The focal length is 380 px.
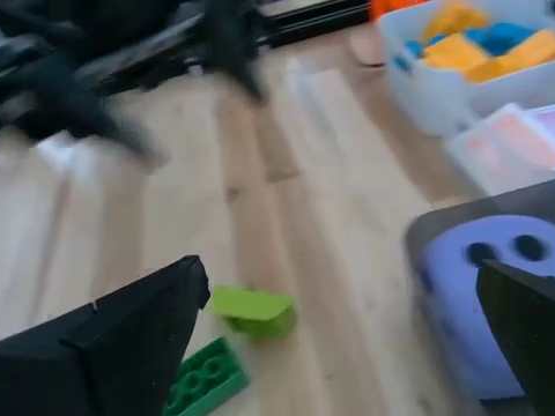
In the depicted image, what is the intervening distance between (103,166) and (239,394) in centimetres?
32.8

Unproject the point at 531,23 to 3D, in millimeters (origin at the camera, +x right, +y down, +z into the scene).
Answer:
(291, -212, 409)

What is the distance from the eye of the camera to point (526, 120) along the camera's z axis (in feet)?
0.992

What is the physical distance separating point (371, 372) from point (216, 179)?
9.83 inches

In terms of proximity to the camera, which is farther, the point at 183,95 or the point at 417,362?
the point at 183,95

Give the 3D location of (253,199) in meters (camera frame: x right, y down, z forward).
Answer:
(-0.023, -0.009, 0.378)

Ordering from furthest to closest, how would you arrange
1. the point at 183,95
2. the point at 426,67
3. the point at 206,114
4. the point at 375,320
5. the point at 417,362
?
the point at 183,95 → the point at 206,114 → the point at 426,67 → the point at 375,320 → the point at 417,362

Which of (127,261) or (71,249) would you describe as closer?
(127,261)

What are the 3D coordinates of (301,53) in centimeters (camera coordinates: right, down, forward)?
(3.6, -22.8, 55.7)

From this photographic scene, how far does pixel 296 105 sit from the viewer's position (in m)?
0.471

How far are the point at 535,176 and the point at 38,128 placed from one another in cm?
31.0

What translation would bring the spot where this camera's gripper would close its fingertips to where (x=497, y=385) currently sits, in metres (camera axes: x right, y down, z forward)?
(0.093, 0.071, 0.074)

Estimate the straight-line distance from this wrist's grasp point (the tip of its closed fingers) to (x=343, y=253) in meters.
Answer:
0.210

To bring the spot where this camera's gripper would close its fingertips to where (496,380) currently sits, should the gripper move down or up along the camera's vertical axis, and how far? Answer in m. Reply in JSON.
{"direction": "down", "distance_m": 0.067}

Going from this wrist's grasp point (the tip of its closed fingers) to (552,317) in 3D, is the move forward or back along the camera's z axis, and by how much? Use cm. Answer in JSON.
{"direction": "back", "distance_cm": 3.4}

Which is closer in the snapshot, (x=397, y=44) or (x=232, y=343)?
(x=232, y=343)

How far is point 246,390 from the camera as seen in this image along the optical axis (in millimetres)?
258

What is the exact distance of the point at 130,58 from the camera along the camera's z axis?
244 mm

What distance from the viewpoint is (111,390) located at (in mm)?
69

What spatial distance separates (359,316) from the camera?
0.274 meters

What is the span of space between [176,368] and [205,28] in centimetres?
22.4

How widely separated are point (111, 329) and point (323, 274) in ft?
0.812

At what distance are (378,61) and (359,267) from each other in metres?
0.320

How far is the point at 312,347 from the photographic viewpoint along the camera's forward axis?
267 millimetres

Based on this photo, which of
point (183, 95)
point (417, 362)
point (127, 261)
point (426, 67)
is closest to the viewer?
point (417, 362)

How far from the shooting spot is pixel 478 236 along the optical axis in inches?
7.93

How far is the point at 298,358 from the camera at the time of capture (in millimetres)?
264
